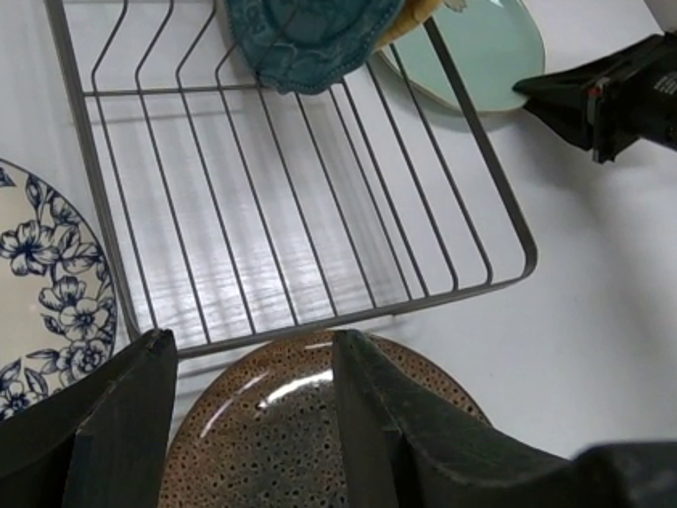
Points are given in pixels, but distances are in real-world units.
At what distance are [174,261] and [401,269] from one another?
17.1 cm

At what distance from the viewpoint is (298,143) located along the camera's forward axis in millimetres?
494

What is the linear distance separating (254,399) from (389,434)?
310mm

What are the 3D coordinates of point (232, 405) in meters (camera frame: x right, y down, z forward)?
(-0.064, 0.092, 0.373)

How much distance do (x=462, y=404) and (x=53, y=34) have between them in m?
0.388

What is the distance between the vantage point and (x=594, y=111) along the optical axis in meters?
0.541

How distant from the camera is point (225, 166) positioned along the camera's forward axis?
1.504 feet

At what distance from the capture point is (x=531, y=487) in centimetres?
4.3

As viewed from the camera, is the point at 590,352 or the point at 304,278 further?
the point at 590,352

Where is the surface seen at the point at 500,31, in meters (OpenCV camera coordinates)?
(0.159, -0.220, 0.643)

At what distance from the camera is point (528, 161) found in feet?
1.943

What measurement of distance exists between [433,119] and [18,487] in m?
0.536

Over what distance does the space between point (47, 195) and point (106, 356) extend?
0.109 metres

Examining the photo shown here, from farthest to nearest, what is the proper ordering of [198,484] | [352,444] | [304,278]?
1. [304,278]
2. [198,484]
3. [352,444]

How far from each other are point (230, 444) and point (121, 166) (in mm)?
202

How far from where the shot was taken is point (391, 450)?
78 millimetres

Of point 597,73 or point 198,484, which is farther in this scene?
point 597,73

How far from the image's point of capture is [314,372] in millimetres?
403

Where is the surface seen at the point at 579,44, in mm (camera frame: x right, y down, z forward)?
(256, -224, 704)

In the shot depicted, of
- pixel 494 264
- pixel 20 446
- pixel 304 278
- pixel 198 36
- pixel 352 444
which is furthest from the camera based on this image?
pixel 494 264

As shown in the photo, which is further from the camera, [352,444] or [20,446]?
[352,444]

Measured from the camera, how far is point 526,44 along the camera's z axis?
64.2 centimetres

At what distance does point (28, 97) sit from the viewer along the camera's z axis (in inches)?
16.38
